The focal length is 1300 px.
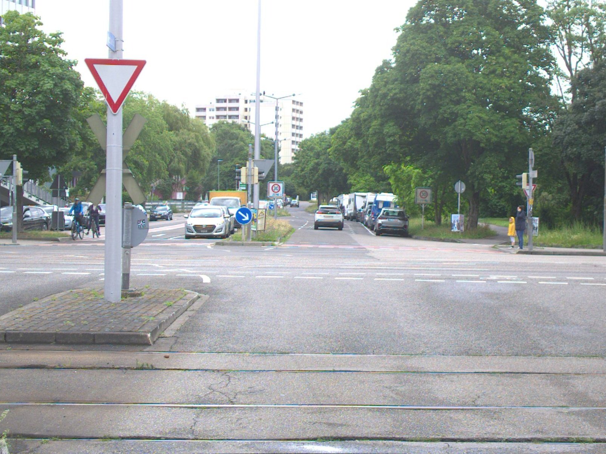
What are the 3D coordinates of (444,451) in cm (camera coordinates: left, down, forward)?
(-88, 139, 809)

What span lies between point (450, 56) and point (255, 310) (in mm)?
50387

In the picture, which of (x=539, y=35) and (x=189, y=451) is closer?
(x=189, y=451)

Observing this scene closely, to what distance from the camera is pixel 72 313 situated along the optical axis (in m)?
15.7

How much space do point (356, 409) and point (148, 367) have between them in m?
2.68

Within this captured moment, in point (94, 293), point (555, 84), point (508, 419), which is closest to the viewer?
point (508, 419)

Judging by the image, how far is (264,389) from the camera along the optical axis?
1076cm

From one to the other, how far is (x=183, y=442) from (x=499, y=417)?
2487mm

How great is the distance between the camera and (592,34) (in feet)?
223

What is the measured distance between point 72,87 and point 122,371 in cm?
4024

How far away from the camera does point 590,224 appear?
5758 centimetres

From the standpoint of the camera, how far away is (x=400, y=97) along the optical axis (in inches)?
2626

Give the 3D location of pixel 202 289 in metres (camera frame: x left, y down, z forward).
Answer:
(1.56, 0.98, 20.25)

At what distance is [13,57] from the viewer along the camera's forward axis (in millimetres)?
52029

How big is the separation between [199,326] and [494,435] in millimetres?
7032

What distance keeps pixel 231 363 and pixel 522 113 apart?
54.7m

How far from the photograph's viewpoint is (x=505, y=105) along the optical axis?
66468 mm

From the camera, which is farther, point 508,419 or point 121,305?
point 121,305

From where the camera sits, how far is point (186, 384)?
10930mm

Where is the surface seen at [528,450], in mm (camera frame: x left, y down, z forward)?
(-1424, 1403, 8198)

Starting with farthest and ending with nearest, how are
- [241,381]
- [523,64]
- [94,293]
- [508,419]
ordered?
1. [523,64]
2. [94,293]
3. [241,381]
4. [508,419]

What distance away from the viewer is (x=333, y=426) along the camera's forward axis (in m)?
8.94

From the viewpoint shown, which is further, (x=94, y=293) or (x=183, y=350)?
(x=94, y=293)
